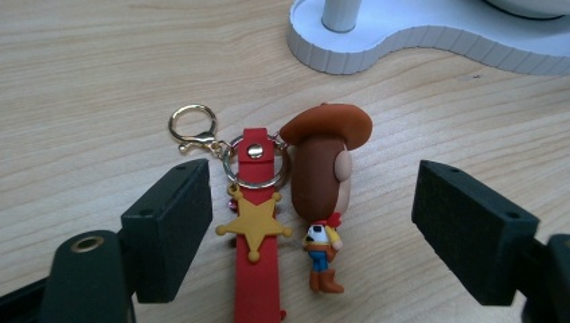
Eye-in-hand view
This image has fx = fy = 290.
Given the spot at pixel x=222, y=179 and the spot at pixel x=319, y=256, the farther one from the lens is the spot at pixel x=222, y=179.
Given the cowboy figure keychain @ x=323, y=195 and the spot at pixel x=264, y=163, the farther one from the lens is the spot at pixel x=264, y=163.
Given the spot at pixel x=295, y=256 and the spot at pixel x=202, y=151, the farther one from the lens is the spot at pixel x=202, y=151.
